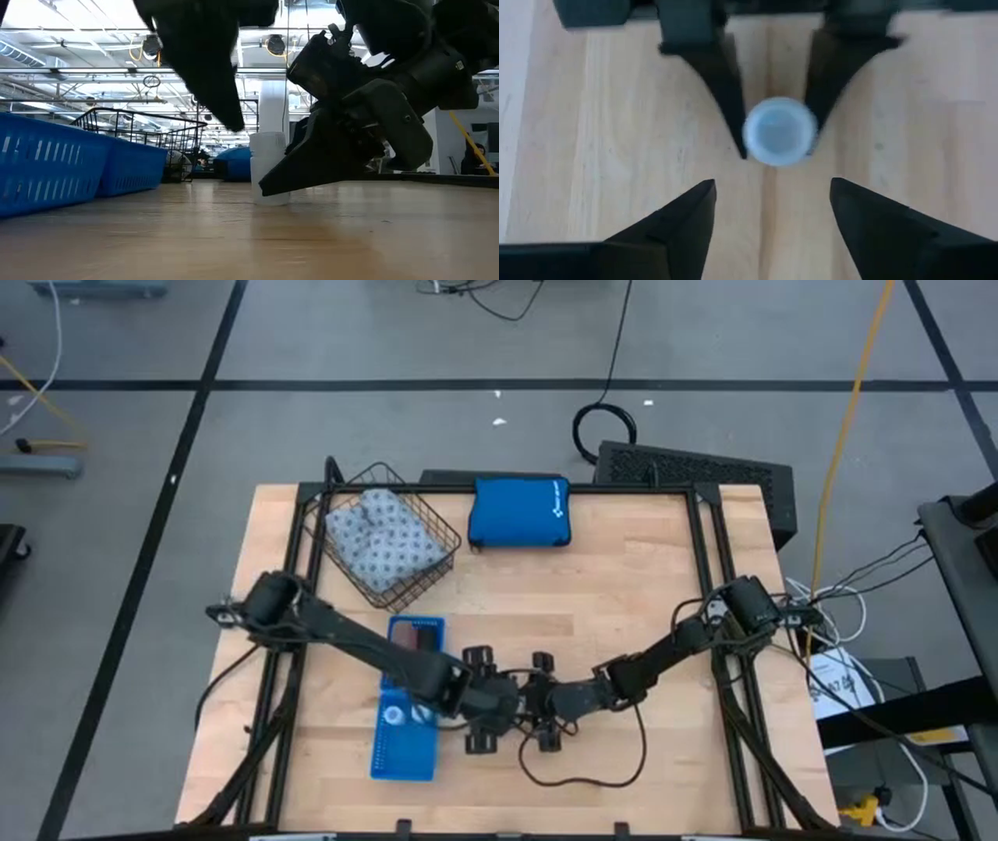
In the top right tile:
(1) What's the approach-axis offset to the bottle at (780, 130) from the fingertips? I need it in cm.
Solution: About 1.6 centimeters.
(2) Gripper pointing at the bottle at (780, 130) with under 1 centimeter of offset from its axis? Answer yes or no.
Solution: No.
